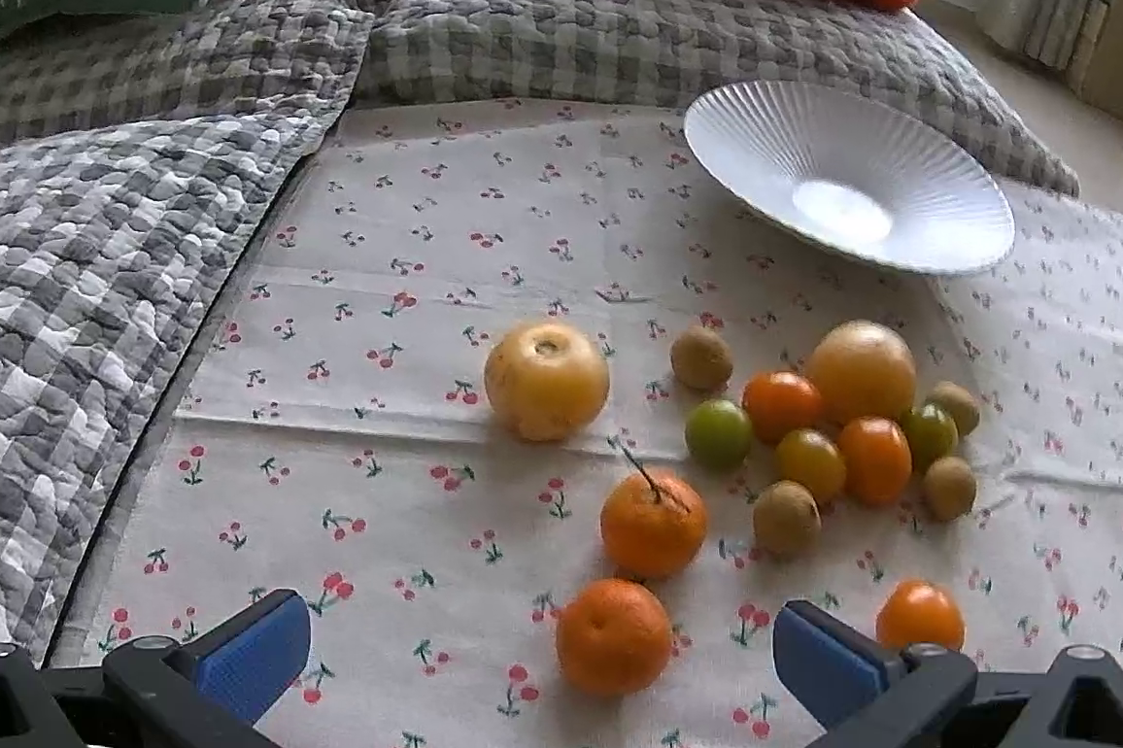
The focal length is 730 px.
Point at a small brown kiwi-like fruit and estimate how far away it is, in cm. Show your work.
Position in the image: (700, 360)
Opposite edges: (677, 336), (725, 384)
Apparent size = sqrt((725 - 677)**2 + (384 - 336)**2) = 68 px
Physical size ~ 3.0 cm
Depth = focal length * physical size / apparent size = 730 * 3.0 / 68 = 32.2 cm
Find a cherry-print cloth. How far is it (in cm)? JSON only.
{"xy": [333, 457], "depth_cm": 29.2}
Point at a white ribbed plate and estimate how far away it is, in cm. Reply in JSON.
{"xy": [863, 181], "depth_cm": 43.1}
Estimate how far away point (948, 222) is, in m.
0.386
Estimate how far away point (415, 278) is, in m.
0.364
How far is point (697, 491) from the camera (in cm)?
28.9
